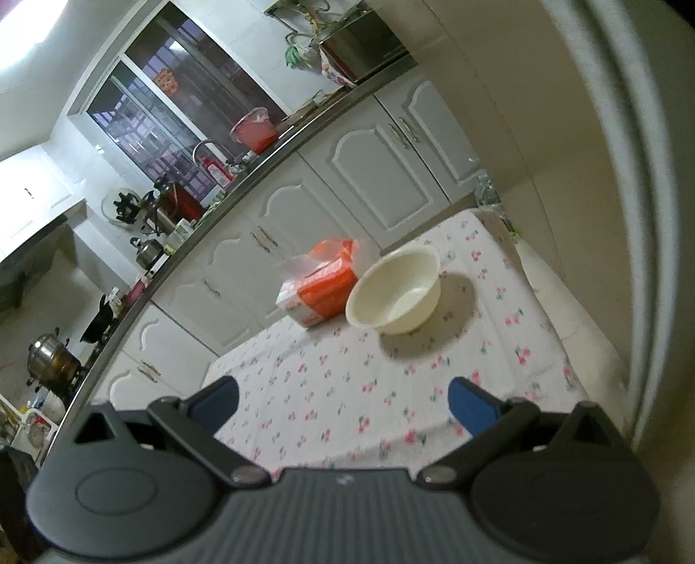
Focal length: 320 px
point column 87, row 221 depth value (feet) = 5.0
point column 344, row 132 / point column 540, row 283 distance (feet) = 2.8
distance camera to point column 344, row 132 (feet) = 3.6
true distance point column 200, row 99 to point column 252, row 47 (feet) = 1.4
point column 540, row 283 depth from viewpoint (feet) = 2.7
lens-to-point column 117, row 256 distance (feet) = 5.4
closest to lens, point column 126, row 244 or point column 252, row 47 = point column 252, row 47
